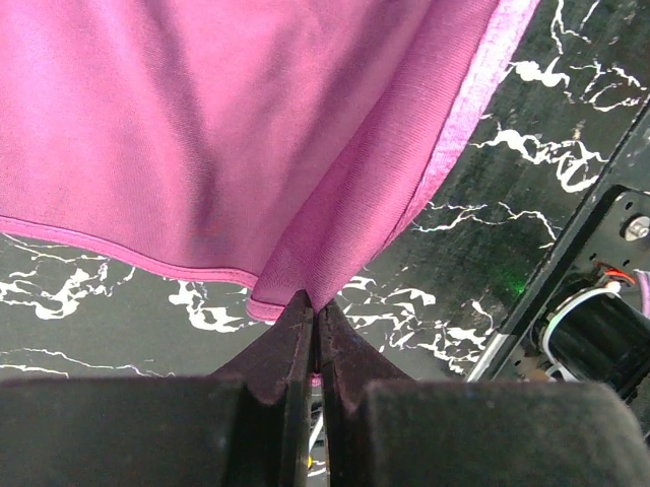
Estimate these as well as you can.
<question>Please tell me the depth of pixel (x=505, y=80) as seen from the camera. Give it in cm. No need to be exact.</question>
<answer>Around 21 centimeters</answer>
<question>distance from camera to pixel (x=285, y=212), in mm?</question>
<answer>Around 208 millimeters</answer>
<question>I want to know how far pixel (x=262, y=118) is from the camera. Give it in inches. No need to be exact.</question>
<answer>Around 7 inches</answer>
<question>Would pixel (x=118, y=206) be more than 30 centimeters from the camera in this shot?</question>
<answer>No</answer>
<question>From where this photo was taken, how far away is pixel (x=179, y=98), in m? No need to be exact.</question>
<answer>Around 0.17 meters</answer>
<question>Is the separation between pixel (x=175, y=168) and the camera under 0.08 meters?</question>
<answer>No</answer>
